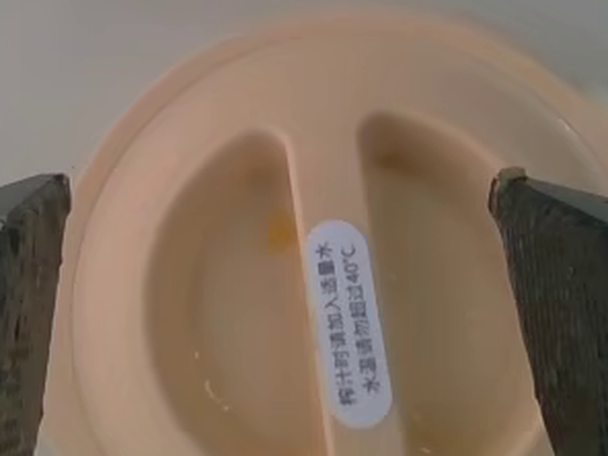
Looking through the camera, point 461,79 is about 17.0 centimeters away.
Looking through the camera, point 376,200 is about 18.0 centimeters away.
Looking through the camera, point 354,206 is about 16.2 centimeters away.
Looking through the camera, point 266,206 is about 17.6 centimeters away.
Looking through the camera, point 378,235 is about 18.0 centimeters away.
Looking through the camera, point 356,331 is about 15.8 centimeters away.
